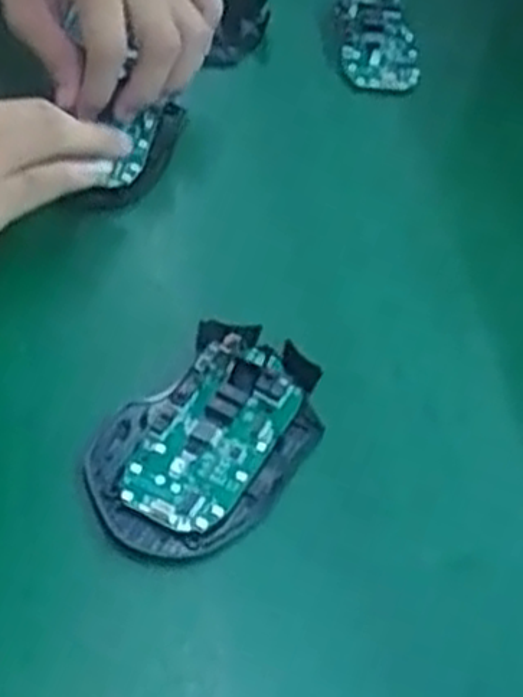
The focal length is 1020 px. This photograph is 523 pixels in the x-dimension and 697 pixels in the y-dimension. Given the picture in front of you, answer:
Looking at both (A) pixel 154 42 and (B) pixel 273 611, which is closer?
(B) pixel 273 611

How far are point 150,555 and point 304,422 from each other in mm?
91

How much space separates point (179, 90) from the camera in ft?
1.77

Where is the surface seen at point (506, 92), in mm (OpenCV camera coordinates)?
(152, -158, 664)

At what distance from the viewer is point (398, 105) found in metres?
0.60

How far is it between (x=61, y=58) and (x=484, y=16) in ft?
1.09

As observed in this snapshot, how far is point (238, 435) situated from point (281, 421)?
0.069 feet

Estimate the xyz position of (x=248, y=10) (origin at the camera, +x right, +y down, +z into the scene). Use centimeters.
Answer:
(-0.8, -19.6, 61.7)

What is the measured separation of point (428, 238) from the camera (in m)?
0.53

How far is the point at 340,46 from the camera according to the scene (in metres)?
0.61

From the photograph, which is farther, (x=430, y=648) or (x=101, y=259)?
(x=101, y=259)

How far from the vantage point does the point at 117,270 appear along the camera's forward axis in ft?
1.68

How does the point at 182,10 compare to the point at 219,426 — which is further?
the point at 182,10

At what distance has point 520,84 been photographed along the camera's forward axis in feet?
2.19

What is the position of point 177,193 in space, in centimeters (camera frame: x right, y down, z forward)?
(-4.2, -7.7, 52.0)

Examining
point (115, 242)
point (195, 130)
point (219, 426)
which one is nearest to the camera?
point (219, 426)

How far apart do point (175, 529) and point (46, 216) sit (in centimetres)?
19.6

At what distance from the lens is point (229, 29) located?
2.002 ft

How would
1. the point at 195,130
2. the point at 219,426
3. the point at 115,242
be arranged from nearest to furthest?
the point at 219,426 < the point at 115,242 < the point at 195,130

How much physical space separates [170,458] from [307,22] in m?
0.33

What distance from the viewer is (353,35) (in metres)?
0.63

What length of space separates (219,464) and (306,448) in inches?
1.67

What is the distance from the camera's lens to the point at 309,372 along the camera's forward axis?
440 millimetres
